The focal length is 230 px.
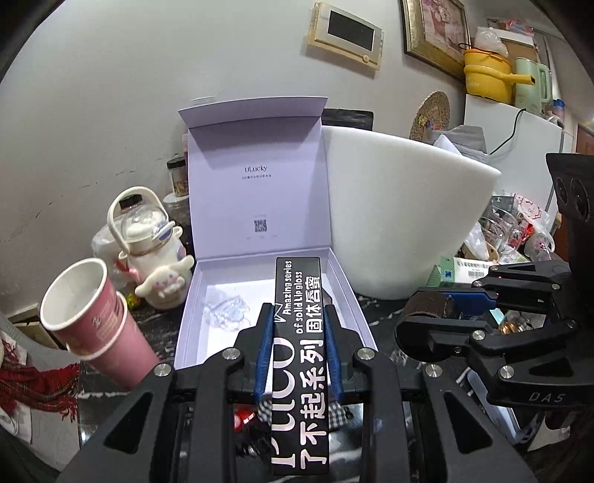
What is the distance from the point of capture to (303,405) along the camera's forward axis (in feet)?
0.27

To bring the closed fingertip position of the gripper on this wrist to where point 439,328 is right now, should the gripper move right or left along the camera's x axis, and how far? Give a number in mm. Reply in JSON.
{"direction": "right", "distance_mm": 76}

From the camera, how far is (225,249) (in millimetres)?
350

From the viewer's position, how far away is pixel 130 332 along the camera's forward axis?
16.4cm

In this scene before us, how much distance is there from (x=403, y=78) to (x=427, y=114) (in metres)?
0.21

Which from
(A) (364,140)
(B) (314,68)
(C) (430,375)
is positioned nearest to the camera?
(C) (430,375)

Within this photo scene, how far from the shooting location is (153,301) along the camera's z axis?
298 mm

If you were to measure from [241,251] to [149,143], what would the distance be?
34.5 cm

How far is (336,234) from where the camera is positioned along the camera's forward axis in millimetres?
363

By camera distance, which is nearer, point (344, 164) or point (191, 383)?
point (191, 383)

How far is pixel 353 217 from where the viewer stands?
32.6cm

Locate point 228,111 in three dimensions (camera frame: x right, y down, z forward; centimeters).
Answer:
(-10.3, -21.3, 28.9)

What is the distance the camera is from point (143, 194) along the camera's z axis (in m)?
0.28

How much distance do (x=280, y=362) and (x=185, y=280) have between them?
0.27 metres

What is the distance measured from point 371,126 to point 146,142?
0.47 meters

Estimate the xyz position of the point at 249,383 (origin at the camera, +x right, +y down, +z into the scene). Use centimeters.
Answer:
(-1.6, 4.6, 6.8)

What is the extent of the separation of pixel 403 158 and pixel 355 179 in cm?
8.1

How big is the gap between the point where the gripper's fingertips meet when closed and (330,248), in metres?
0.25

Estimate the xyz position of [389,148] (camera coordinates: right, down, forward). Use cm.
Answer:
(11.4, -12.5, 24.1)

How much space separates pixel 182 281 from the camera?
0.30 m

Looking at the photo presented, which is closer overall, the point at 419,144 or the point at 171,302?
the point at 419,144

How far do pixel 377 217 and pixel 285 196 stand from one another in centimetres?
14.3

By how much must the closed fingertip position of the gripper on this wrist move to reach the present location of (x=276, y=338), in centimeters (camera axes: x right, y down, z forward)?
(-0.9, 0.7, -2.7)

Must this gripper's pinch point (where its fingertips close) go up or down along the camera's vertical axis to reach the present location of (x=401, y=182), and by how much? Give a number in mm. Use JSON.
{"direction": "up", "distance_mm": 120}

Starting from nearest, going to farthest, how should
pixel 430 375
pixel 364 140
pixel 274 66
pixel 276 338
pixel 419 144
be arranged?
pixel 430 375 < pixel 276 338 < pixel 419 144 < pixel 364 140 < pixel 274 66

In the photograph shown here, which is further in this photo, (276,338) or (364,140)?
(364,140)

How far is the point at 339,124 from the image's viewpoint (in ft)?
1.18
